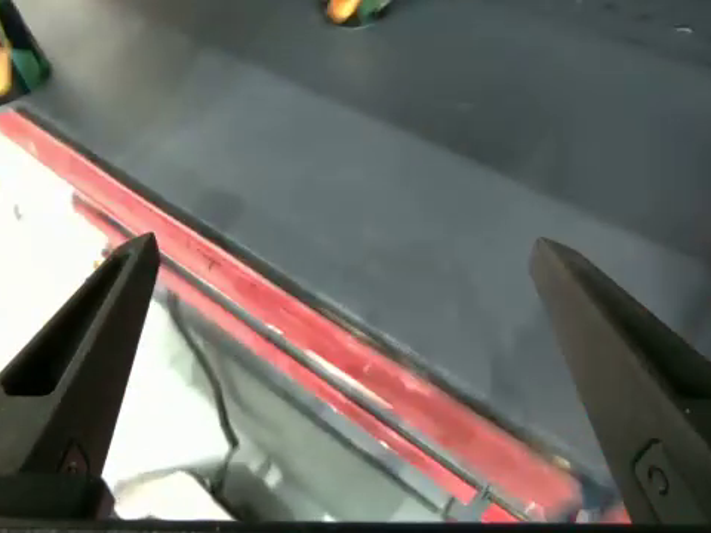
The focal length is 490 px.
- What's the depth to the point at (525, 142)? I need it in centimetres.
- Maybe 35.1 cm.
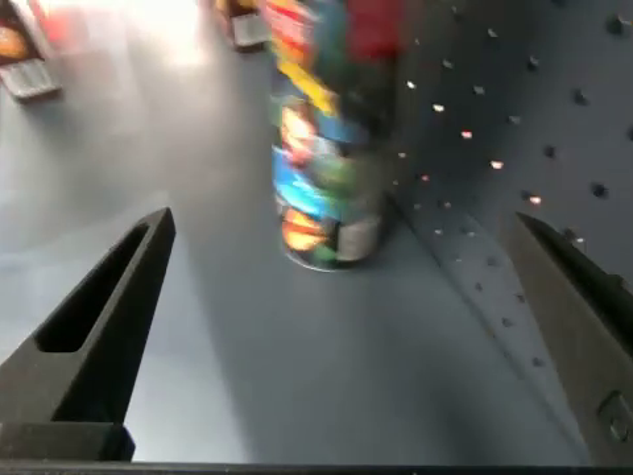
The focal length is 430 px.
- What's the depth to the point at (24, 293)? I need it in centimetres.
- Maybe 27.9 cm.
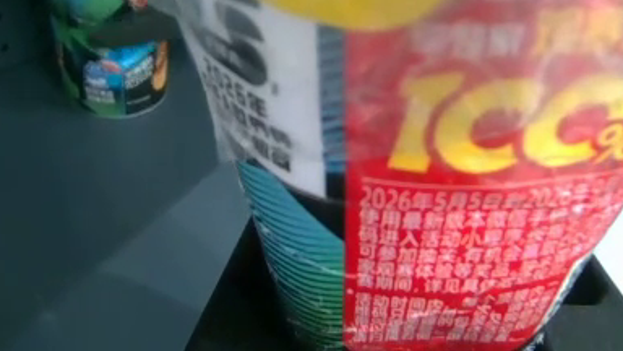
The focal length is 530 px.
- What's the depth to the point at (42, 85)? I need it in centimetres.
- Maybe 33.1 cm.
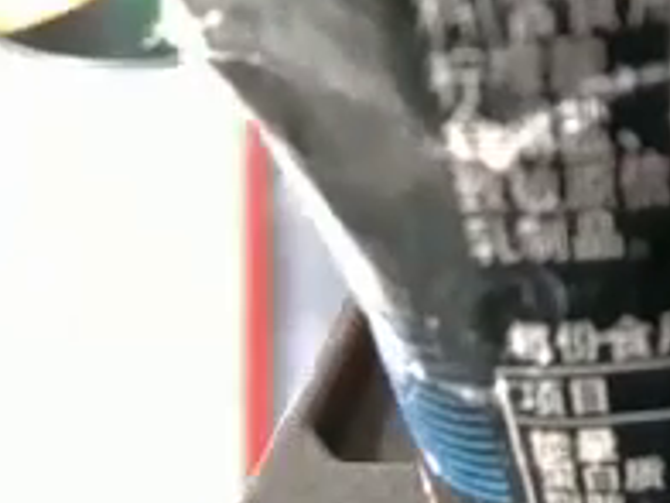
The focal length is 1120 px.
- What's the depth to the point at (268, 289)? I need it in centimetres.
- Maybe 29.4 cm.
